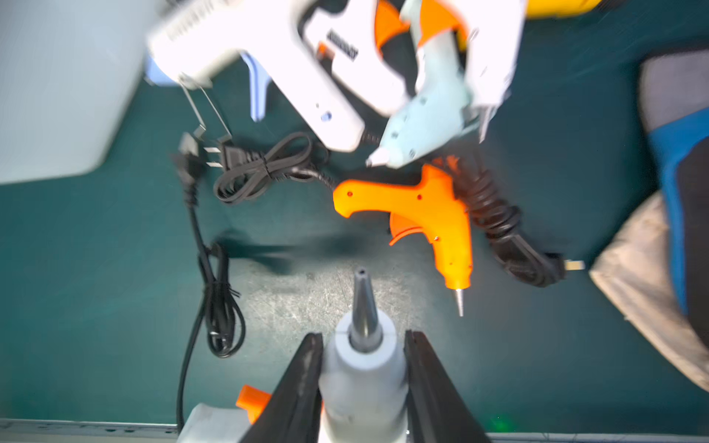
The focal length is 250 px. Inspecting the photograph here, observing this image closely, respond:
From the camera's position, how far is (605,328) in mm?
226

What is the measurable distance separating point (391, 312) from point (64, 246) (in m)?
0.34

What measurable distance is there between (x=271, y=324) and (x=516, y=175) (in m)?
0.26

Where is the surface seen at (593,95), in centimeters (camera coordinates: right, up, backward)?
(20.9, 9.3, -21.6)

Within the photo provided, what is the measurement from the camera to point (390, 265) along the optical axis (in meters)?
0.23

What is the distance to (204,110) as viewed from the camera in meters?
0.23

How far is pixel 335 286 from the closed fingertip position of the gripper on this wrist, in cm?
14.5

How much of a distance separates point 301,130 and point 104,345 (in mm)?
290

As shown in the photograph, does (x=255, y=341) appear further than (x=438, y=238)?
Yes

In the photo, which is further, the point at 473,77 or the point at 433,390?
the point at 473,77

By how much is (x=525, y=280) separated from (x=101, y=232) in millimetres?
401

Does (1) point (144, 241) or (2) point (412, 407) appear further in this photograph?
(1) point (144, 241)

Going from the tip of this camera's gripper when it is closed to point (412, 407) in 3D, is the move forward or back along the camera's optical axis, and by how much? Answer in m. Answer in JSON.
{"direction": "back", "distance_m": 0.028}

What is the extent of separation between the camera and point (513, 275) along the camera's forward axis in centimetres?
21.2

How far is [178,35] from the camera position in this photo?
0.624 feet

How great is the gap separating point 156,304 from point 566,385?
1.321 ft

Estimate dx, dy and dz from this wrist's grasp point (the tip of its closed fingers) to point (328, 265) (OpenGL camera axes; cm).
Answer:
(-2.6, 0.1, -14.2)

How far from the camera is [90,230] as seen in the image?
0.25 m

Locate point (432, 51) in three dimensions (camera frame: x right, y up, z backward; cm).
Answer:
(6.0, 11.3, -19.1)

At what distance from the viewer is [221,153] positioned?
22.1 cm

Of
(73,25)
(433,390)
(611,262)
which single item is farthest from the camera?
(611,262)

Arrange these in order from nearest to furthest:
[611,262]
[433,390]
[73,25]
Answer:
[433,390], [73,25], [611,262]

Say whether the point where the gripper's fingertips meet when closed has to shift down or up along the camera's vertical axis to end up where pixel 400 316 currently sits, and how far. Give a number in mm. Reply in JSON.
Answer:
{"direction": "down", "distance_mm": 44}

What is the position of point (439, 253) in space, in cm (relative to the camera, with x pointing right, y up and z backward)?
(7.2, -3.4, -21.0)

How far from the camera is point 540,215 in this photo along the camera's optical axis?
22.4 cm

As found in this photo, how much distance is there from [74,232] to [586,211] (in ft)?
1.61

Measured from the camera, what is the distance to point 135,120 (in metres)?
0.24
